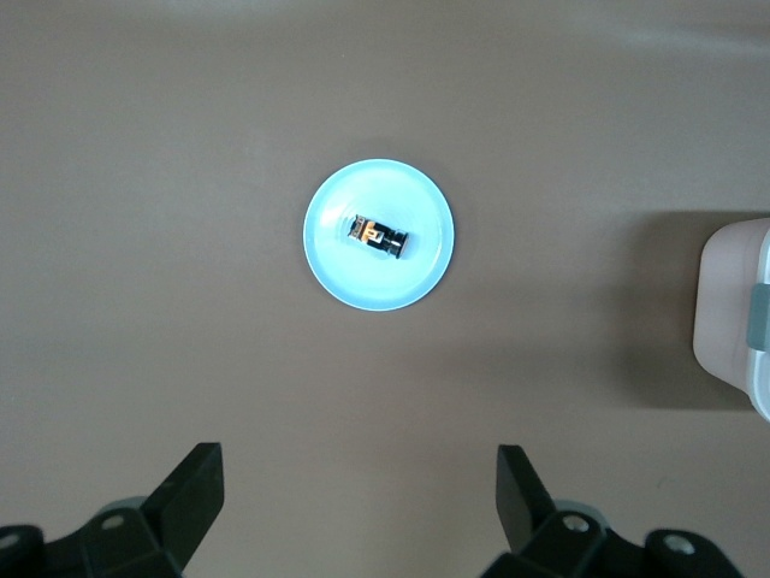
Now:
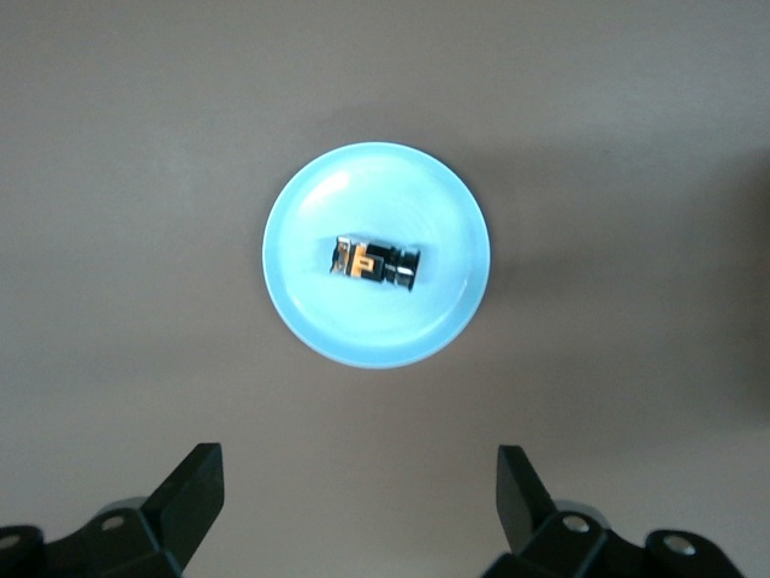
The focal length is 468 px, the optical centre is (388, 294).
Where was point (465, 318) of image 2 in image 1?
[431, 286]
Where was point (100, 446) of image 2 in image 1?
[155, 340]
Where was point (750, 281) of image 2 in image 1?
[625, 296]
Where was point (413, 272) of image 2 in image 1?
[401, 245]
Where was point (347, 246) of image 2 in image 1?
[362, 220]
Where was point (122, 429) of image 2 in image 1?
[174, 330]
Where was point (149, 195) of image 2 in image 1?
[237, 169]
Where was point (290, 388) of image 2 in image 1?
[302, 319]
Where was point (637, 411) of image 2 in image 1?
[542, 378]
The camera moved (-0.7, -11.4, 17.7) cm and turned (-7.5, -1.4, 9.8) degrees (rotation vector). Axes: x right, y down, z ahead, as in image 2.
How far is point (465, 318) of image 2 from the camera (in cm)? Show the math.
Match in image 1: (431, 286)
Lens distortion: small
Without the rotation = (431, 286) rotated by (7.5, 1.4, -9.8) degrees = (436, 216)
Shift in y = 216 − 318 = -102 px
Pixels from centre = 216 − 294 = -78 px
Depth = (focal length × move down − pixels from centre × move ahead) / shift = (468 × (-11.4) − (-78) × 17.7) / (-102) = (-5335.2 − (-1380.6)) / (-102) = -3954.6 / (-102) = 38.8 cm
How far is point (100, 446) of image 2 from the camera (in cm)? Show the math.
Match in image 1: (155, 340)
Lens distortion: small
Without the rotation = (155, 340) rotated by (7.5, 1.4, -9.8) degrees = (177, 316)
Shift in y = 316 − 446 = -130 px
Pixels from centre = 316 − 294 = 22 px
Depth = (focal length × move down − pixels from centre × move ahead) / shift = (468 × (-11.4) − 22 × 17.7) / (-130) = (-5335.2 − 389.4) / (-130) = -5724.6 / (-130) = 44.0 cm
